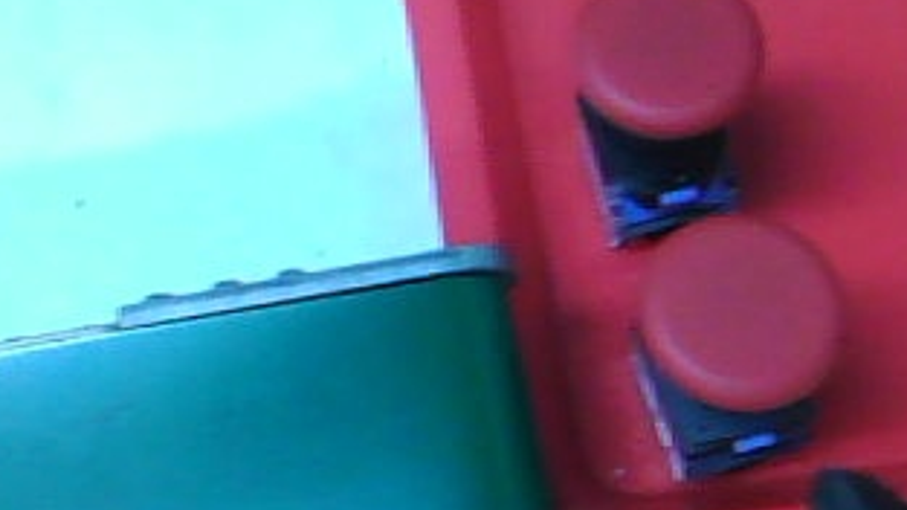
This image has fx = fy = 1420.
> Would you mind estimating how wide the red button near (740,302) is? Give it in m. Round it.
The real width of the red button near (740,302) is roughly 0.04 m.
